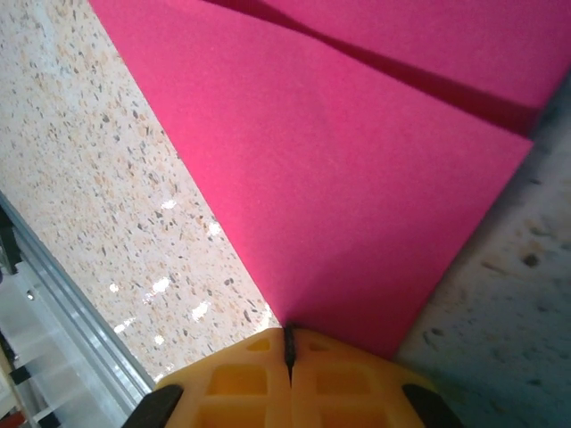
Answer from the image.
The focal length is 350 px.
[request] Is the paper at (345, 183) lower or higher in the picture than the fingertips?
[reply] higher
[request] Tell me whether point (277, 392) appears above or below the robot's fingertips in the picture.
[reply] below
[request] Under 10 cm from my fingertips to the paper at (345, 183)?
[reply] yes
